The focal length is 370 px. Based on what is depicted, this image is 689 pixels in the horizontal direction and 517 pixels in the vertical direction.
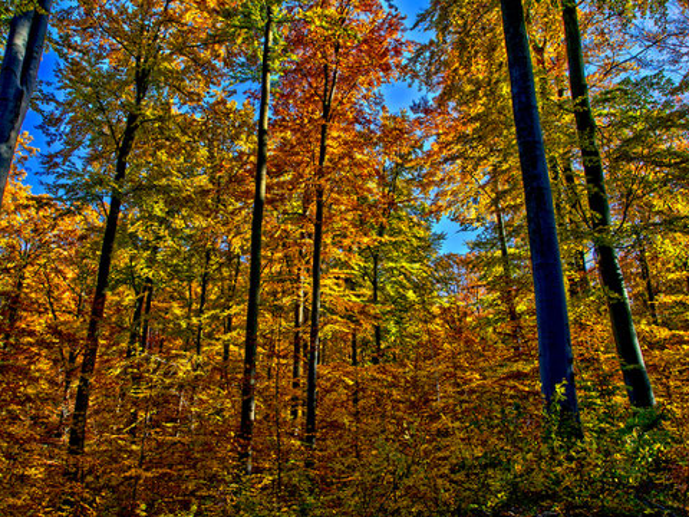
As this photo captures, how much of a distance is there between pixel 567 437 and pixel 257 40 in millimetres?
10977

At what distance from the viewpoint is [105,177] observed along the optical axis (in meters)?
8.04

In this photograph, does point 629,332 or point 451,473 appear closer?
point 451,473

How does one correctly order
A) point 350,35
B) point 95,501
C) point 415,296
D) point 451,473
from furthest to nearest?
point 415,296, point 350,35, point 95,501, point 451,473

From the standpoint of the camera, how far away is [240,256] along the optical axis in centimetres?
1405

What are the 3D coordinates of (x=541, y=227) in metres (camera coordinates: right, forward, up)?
(2.61, 4.88, 0.41)

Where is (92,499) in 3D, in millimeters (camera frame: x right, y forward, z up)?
(-4393, 6462, -4186)

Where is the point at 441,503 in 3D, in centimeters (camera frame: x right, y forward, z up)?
(93, 358, -234)

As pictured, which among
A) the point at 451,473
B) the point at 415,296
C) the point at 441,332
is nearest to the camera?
the point at 451,473

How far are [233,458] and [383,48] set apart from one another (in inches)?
412

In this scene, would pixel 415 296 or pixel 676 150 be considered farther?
pixel 415 296

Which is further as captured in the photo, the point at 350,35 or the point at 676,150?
the point at 350,35

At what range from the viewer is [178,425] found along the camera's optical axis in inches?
328

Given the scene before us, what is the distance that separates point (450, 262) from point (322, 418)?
27.3ft

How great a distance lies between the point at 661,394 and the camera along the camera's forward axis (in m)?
8.38

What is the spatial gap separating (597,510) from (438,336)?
7.88 meters

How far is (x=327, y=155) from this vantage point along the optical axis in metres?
10.5

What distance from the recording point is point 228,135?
1028cm

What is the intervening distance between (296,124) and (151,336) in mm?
17621

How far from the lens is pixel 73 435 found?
7552 mm

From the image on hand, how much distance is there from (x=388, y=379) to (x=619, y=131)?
7611 mm

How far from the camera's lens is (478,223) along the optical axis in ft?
40.9

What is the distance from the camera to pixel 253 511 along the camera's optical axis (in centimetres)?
484
